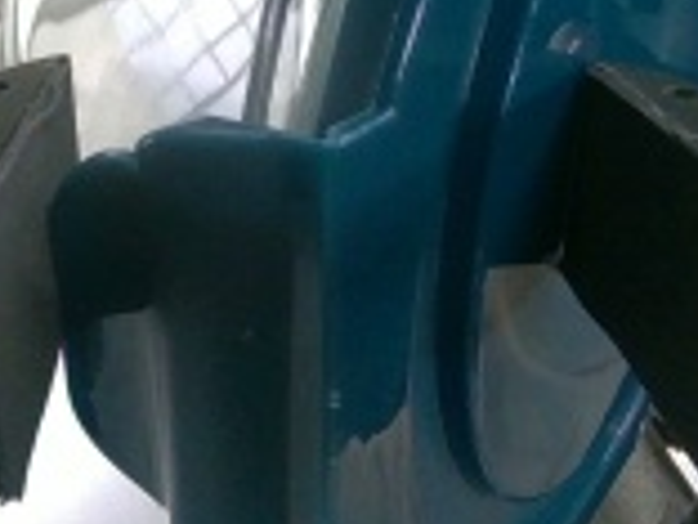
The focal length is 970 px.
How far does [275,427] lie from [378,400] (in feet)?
0.036

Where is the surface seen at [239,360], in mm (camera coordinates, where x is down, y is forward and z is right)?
(9, 91, -10)

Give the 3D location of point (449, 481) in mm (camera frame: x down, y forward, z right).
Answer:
(27, 125, 12)

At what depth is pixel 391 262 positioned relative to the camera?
3.67 inches

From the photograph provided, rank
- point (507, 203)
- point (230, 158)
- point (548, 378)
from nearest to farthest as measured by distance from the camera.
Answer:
point (230, 158)
point (507, 203)
point (548, 378)

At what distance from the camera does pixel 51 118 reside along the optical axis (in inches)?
3.80

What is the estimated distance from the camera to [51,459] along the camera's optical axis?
1.219ft

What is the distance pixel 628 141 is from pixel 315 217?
0.039 metres

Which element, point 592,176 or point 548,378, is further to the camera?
point 548,378

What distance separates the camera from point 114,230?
94mm

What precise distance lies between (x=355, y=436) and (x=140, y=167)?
1.29 inches

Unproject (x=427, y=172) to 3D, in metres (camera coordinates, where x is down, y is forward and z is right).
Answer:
(-0.009, 0.094, 0.007)

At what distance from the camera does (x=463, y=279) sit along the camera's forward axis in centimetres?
10.1

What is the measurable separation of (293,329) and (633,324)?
1.53 inches

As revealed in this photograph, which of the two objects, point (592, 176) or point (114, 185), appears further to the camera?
point (592, 176)

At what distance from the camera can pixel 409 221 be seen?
0.308 ft

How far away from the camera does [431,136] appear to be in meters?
0.093

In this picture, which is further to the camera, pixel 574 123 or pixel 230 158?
pixel 574 123

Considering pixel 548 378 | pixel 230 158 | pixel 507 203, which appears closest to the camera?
pixel 230 158

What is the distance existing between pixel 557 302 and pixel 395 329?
51 millimetres

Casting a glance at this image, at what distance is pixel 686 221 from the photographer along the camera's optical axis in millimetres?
95

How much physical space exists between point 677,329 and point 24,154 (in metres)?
0.064

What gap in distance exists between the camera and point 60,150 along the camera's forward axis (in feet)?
0.327
